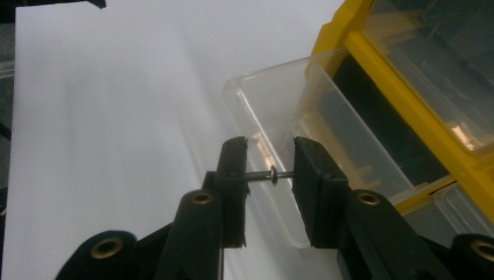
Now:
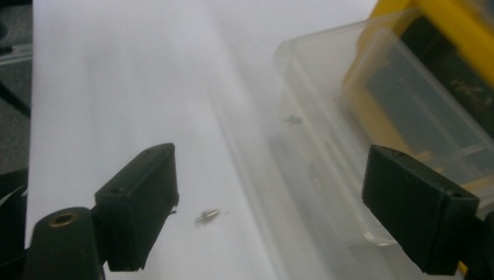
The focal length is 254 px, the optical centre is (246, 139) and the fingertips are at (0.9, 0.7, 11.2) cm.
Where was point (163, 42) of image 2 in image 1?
[139, 70]
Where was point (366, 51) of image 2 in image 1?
[309, 81]
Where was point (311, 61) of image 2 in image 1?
[261, 91]
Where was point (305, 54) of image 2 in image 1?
[254, 87]
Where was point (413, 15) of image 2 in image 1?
[343, 53]
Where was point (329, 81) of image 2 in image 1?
[283, 105]
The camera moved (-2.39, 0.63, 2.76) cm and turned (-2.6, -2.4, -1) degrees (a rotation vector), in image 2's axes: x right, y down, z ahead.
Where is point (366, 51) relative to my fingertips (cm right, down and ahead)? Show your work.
Match in image 1: (309, 81)
Lens distortion: small
Corrected for the turn = (309, 81) rotated by (2.6, 2.4, 1) degrees = (322, 69)
Parallax in x = 322 − 366 = -44 px
Pixels from centre = 322 − 246 = 76 px
Depth = (focal length × move right − pixels from centre × move ahead) ÷ parallax = (254 × (-2.39) − 76 × 2.76) ÷ (-44) = (-607.06 − 209.76) ÷ (-44) = -816.82 ÷ (-44) = 18.6 cm
Right of the camera = (x − centre x) × depth ÷ focal length = (366 − 246) × 18.6 ÷ 254 = 8.8 cm
Down from the camera = (y − centre y) × depth ÷ focal length = (51 − 139) × 18.6 ÷ 254 = -6.4 cm
Offset = (right, down, depth) − fingertips = (8.8, -6.4, 18.6) − (0.9, 0.7, 11.2) = (7.9, -7.1, 7.4) cm
Is that point where the fingertips would close? no
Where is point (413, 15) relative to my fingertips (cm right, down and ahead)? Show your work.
Match in image 1: (343, 53)
Lens distortion: small
Corrected for the turn = (343, 53) rotated by (2.6, 2.4, 1) degrees = (359, 40)
Parallax in x = 359 − 413 = -54 px
Pixels from centre = 359 − 246 = 113 px
Depth = (focal length × move right − pixels from centre × move ahead) ÷ parallax = (254 × (-2.39) − 113 × 2.76) ÷ (-54) = (-607.06 − 311.88) ÷ (-54) = -918.94 ÷ (-54) = 17.0 cm
Right of the camera ≈ 11.3 cm
Down from the camera ≈ -8.4 cm
Offset = (right, down, depth) − fingertips = (11.3, -8.4, 17.0) − (0.9, 0.7, 11.2) = (10.4, -9.1, 5.8) cm
Is that point where the fingertips would close? no
